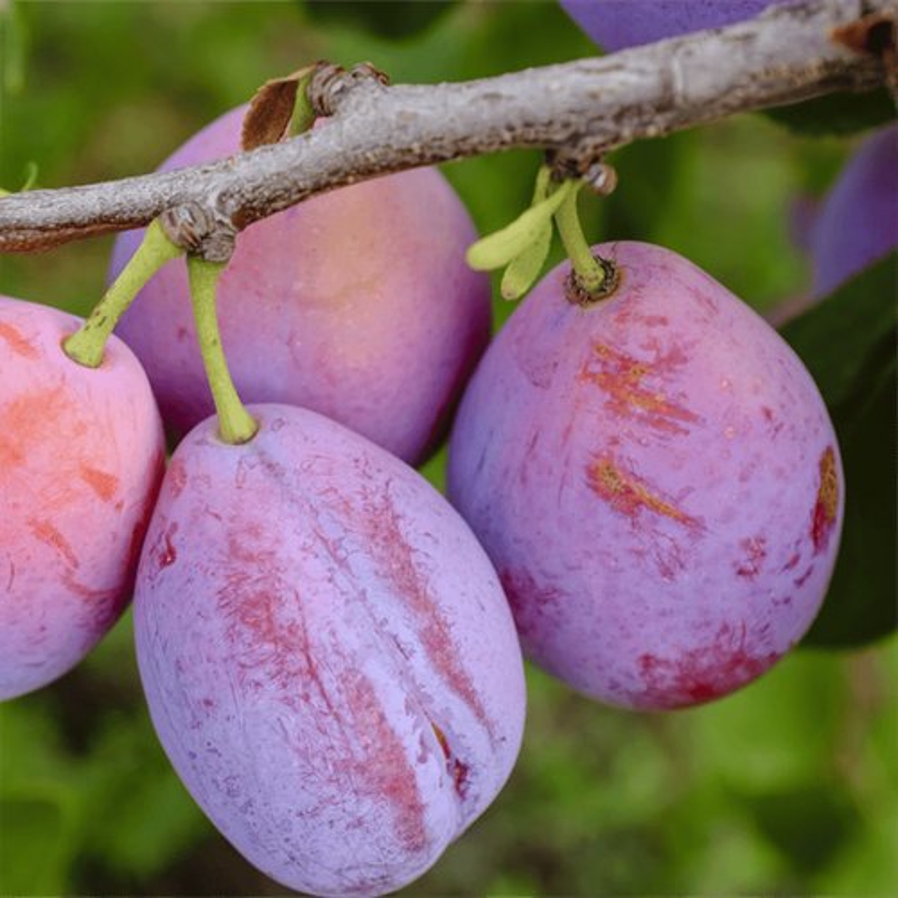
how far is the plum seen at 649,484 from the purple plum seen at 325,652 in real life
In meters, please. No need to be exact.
0.04 m.
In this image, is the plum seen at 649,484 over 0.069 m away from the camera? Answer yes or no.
Yes.
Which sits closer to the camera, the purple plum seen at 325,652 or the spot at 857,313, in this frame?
The purple plum seen at 325,652.
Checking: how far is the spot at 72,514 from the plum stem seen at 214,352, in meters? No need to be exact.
0.02 m.
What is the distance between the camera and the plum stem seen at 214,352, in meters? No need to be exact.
0.13 m.
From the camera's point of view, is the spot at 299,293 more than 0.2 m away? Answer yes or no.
No.
